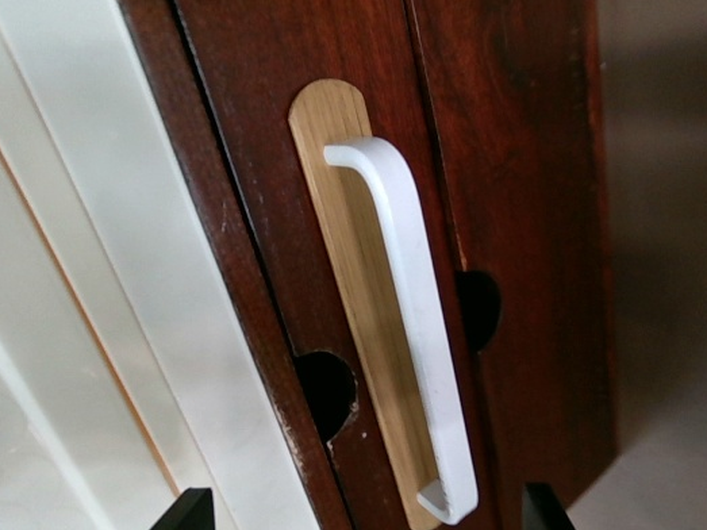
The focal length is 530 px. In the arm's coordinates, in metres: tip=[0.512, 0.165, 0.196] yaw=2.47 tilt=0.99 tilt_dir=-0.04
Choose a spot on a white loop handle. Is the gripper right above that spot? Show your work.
White loop handle: at (427, 334)
Where the gripper would land: (690, 242)
Offset right in the image ≈ -0.021 m
Offset up in the image ≈ 0.015 m (measured in the arm's xy plane; from this camera angle, the point appears below the landing spot)
Image right, in the arm's axes = (cos(yaw), sin(yaw)) = (cos(2.47), sin(2.47)) = (-0.783, 0.622)
Image up, in the arm's axes = (-sin(yaw), cos(yaw)) = (-0.622, -0.783)
Move = offset right × image right + offset up × image up = -0.021 × (-0.783, 0.622) + 0.015 × (-0.622, -0.783) = (0.007, -0.025) m
New position = tip + move = (0.512, 0.165) + (0.007, -0.025) = (0.519, 0.140) m
Length of the move = √(0.007² + (-0.025)²) = 0.026 m
Lined up (within 0.02 m)? 0.026 ≥ 0.02, so no
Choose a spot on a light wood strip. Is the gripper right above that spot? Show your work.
Light wood strip: at (353, 306)
Where the gripper would land: (690, 242)
Offset right in the image ≈ -0.051 m
Offset up in the image ≈ 0.014 m (measured in the arm's xy plane; from this camera angle, the point appears below the landing spot)
Image right, in the arm's axes = (cos(yaw), sin(yaw)) = (cos(2.47), sin(2.47)) = (-0.783, 0.622)
Image up, in the arm's axes = (-sin(yaw), cos(yaw)) = (-0.622, -0.783)
Move = offset right × image right + offset up × image up = -0.051 × (-0.783, 0.622) + 0.014 × (-0.622, -0.783) = (0.031, -0.043) m
New position = tip + move = (0.512, 0.165) + (0.031, -0.043) = (0.543, 0.122) m
Length of the move = √(0.031² + (-0.043)²) = 0.053 m
Lined up (within 0.02 m)? 0.053 ≥ 0.02, so no
